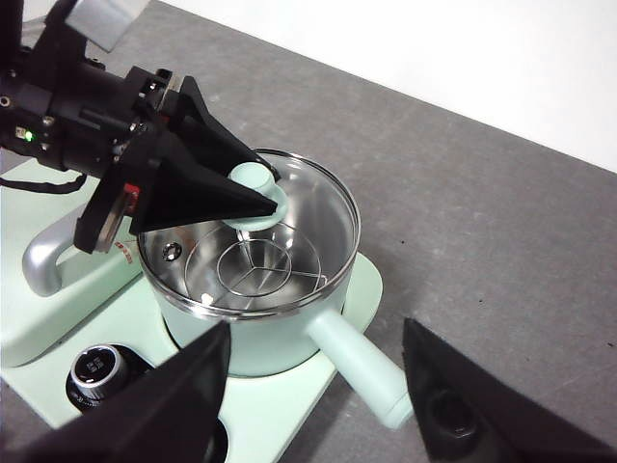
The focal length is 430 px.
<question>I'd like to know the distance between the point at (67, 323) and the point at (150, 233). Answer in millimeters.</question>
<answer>approx. 100mm</answer>
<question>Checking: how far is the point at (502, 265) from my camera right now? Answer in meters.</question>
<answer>approx. 0.491m</answer>
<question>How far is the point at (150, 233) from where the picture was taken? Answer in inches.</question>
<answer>approx. 12.4in</answer>
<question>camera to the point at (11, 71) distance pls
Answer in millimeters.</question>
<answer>approx. 216mm</answer>
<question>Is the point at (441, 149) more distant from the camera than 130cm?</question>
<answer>nope</answer>
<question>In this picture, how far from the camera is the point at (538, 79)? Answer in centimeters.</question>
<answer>approx. 60.0cm</answer>
